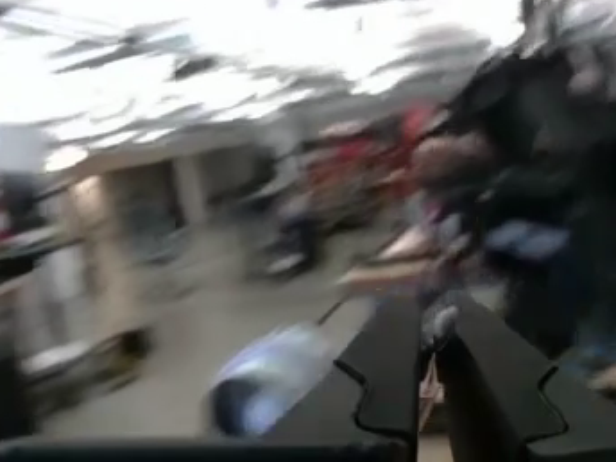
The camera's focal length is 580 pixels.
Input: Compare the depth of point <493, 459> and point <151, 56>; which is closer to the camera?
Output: point <493, 459>
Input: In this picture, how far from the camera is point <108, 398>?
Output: Somewhere near 3.98m.
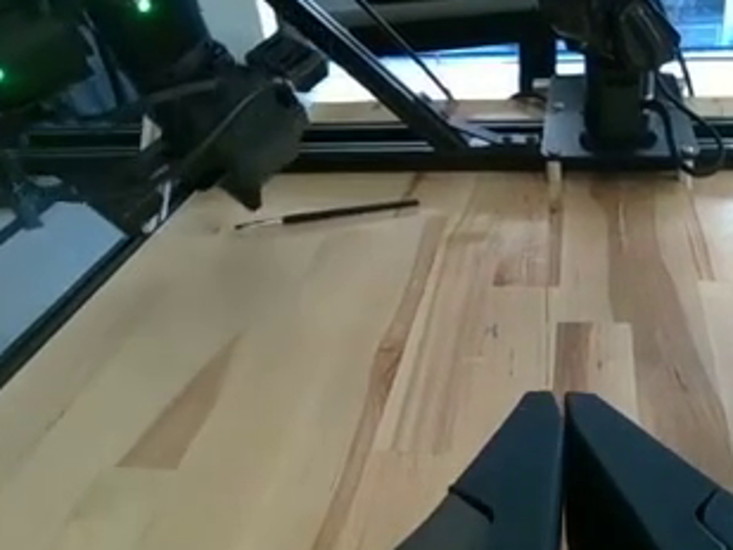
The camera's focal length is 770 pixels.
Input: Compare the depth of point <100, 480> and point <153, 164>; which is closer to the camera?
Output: point <100, 480>
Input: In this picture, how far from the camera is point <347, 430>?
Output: Somewhere near 0.40m.
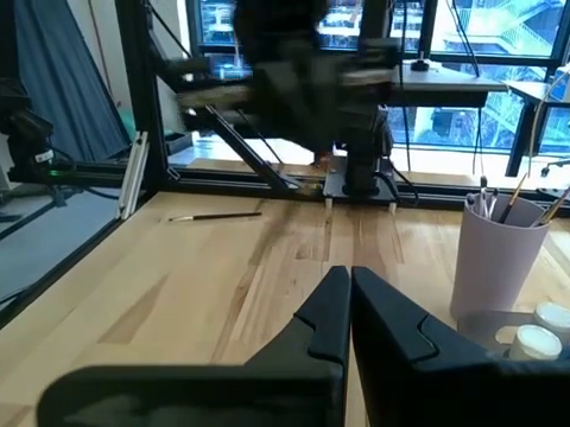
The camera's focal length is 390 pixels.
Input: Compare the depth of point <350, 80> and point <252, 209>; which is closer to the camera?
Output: point <350, 80>
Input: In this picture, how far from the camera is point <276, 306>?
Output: Somewhere near 0.43m.
